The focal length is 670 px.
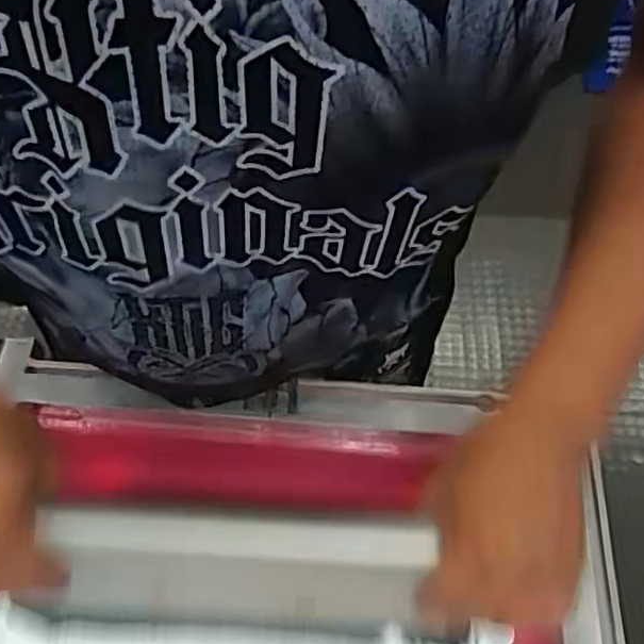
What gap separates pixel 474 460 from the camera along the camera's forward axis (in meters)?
0.360

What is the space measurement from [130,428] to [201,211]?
0.326 m

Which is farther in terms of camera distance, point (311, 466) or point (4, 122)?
point (311, 466)

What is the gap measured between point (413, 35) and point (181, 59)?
2.99 inches

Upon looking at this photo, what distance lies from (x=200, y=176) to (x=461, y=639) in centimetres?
34.3

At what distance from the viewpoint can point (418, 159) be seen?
10.26 inches

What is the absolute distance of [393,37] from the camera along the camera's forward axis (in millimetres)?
213

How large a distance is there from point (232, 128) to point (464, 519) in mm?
223

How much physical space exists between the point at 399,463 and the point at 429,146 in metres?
0.382

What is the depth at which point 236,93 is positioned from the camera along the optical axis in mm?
235

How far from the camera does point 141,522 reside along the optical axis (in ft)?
1.373

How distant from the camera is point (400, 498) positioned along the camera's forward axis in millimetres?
576

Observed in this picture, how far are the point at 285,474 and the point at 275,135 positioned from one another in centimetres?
39.4

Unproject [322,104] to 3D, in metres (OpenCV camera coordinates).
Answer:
(-0.001, -0.073, 0.234)

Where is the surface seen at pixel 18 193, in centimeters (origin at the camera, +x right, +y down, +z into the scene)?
(-12.8, -5.4, 27.6)

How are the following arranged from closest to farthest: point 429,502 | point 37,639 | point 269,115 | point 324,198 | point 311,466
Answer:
point 269,115 < point 324,198 < point 429,502 < point 37,639 < point 311,466

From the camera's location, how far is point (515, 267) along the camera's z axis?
2.652 feet

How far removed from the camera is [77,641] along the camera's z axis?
1.398 feet

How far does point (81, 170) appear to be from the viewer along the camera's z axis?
0.252 meters

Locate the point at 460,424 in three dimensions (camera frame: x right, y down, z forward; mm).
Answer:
(105, 81, 530)

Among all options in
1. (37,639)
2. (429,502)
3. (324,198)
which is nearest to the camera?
(324,198)

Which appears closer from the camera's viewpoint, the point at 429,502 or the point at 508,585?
the point at 508,585

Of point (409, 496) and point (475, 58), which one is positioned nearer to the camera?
point (475, 58)
